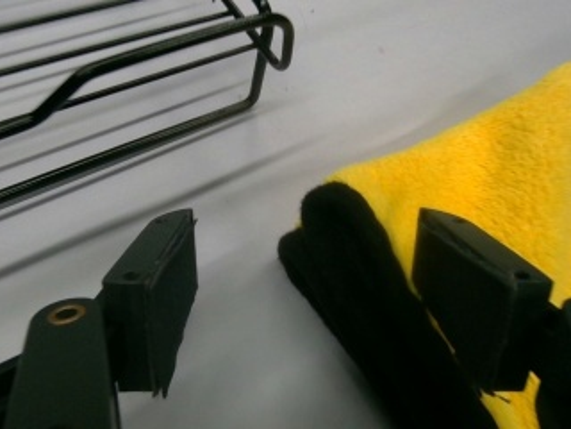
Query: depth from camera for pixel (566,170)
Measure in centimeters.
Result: 15 centimetres
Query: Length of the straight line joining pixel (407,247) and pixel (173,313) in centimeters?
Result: 7 centimetres
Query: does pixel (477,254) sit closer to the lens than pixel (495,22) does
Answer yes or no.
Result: yes
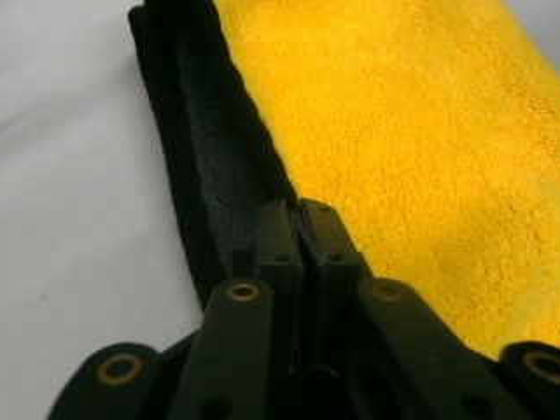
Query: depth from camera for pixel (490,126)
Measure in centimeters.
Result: 15 centimetres
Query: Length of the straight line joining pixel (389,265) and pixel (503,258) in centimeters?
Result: 3 centimetres
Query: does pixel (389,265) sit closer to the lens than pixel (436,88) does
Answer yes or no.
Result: yes
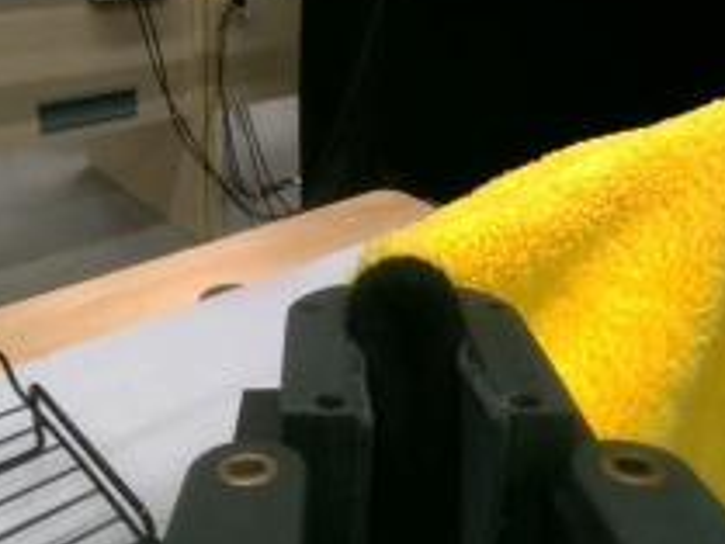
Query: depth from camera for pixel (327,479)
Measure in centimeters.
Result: 7 centimetres
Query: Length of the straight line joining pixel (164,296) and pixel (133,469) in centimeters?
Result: 19 centimetres
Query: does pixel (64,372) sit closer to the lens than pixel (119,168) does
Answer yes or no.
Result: yes
